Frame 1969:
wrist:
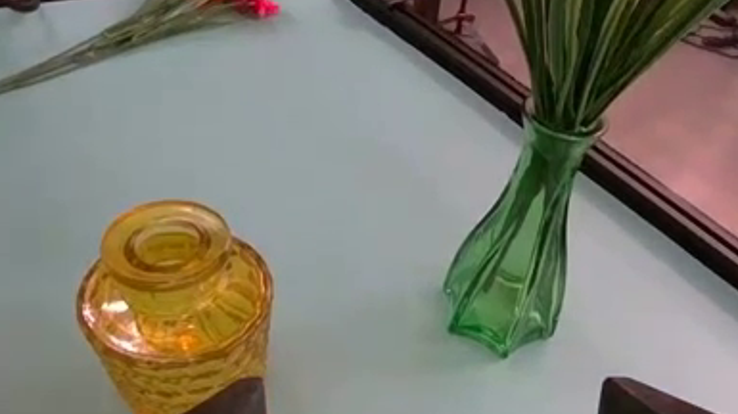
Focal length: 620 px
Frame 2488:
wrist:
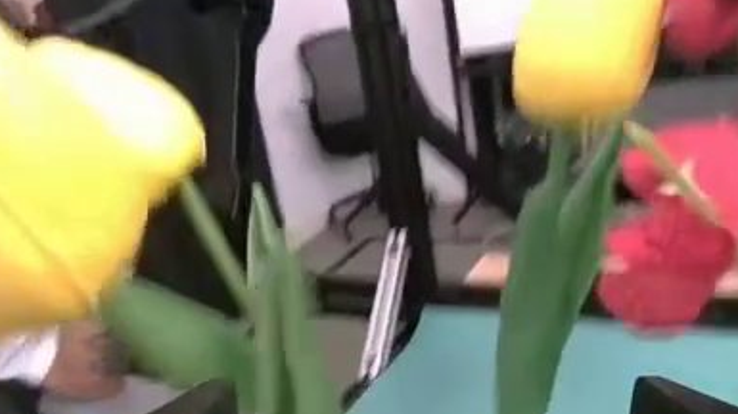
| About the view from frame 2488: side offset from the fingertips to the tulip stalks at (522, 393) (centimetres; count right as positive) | 2.5 |
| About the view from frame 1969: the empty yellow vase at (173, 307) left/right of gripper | left |
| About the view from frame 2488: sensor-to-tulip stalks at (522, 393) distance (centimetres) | 16.5 |
